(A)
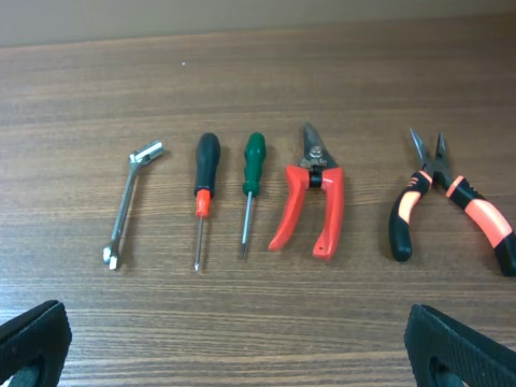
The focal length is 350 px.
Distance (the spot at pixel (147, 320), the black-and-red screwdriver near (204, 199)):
10.5 centimeters.
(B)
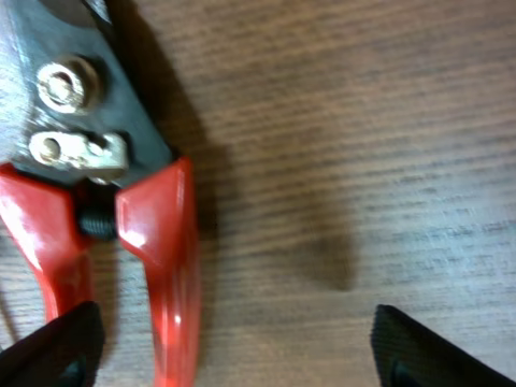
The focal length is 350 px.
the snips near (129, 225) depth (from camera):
8.5 centimeters.
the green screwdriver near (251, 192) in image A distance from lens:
30.3 centimeters.
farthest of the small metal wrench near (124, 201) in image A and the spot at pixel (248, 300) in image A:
The small metal wrench near (124, 201) in image A.
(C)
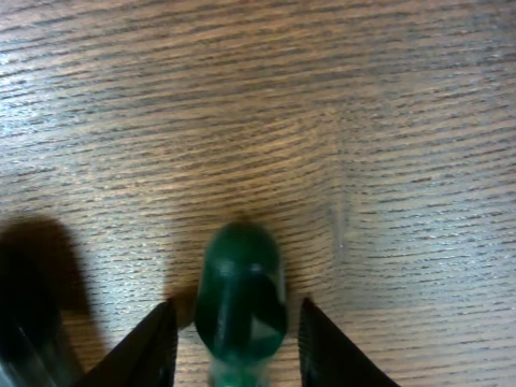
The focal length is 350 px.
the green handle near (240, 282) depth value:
7.8 centimeters.
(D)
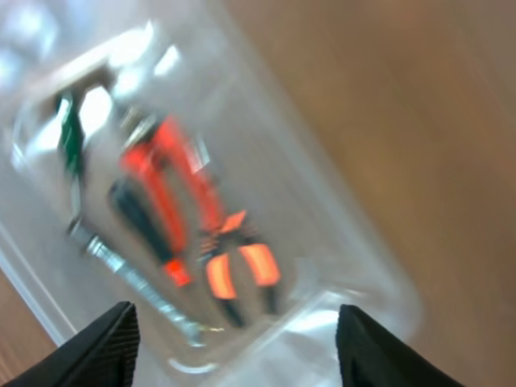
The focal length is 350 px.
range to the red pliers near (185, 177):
31.3 centimeters.
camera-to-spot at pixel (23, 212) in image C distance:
8.3 centimeters.
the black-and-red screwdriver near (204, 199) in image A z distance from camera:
29.2 centimeters.
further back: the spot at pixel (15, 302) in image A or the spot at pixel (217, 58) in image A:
The spot at pixel (217, 58) in image A.
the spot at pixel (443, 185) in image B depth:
9.6 centimeters.
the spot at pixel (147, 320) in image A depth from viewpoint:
23.3 centimeters.
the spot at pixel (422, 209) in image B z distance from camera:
9.9 centimeters.
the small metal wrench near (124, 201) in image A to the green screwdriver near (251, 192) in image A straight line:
11.2 centimeters.
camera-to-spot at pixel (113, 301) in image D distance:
28.9 centimeters.
